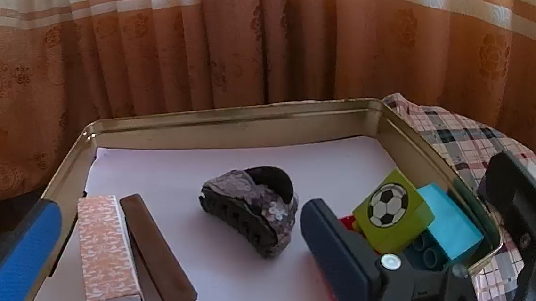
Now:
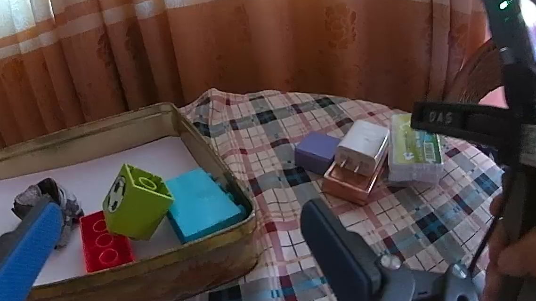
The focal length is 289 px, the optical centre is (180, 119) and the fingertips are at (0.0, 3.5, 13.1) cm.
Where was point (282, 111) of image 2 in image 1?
[457, 133]
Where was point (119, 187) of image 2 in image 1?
[392, 197]
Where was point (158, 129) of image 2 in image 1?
[356, 126]
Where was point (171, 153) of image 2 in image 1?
[372, 156]
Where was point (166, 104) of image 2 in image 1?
[375, 101]
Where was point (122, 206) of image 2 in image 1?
[403, 220]
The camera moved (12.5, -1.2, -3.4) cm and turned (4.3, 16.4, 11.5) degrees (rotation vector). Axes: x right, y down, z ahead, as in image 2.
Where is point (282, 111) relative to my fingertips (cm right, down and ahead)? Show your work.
Same point in image 1: (457, 133)
Lens distortion: too large to triangulate
Estimated depth: about 33.5 cm
Right of the camera: about 12.4 cm
Down from the camera: about -0.9 cm
Offset = (right, down, depth) - fingertips = (12.4, -0.9, 33.5) - (0.0, 3.5, 13.1) = (12.4, -4.4, 20.4) cm
Between the fingers? no
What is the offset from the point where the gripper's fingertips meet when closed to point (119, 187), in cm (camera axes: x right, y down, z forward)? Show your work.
Same point in image 1: (392, 197)
Lens distortion: too large to triangulate
Estimated depth: about 18.3 cm
Right of the camera: about -4.0 cm
Down from the camera: about 4.5 cm
Offset = (right, down, depth) - fingertips = (-4.0, 4.5, 18.3) - (0.0, 3.5, 13.1) = (-4.0, 1.0, 5.2) cm
Between the fingers? no
